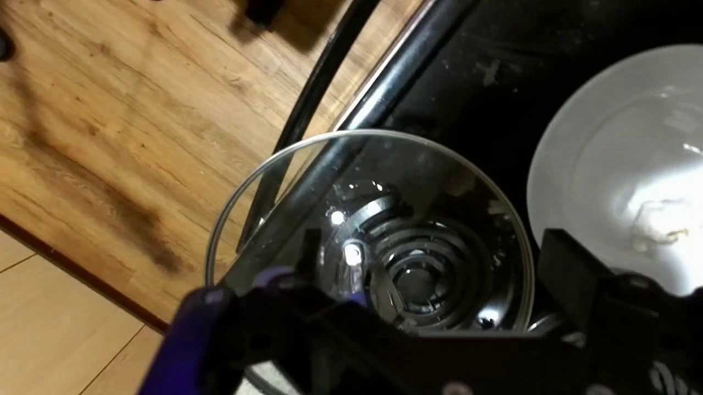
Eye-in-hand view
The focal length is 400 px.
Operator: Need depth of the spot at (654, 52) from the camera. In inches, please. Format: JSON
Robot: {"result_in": 12.5}
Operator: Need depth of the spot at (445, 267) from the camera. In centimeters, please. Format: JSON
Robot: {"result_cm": 37.9}
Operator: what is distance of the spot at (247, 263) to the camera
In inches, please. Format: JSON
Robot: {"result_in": 15.5}
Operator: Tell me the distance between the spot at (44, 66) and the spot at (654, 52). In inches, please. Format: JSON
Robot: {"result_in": 60.6}
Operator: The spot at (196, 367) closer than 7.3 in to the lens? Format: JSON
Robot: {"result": true}
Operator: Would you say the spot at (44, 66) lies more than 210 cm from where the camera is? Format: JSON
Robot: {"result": false}
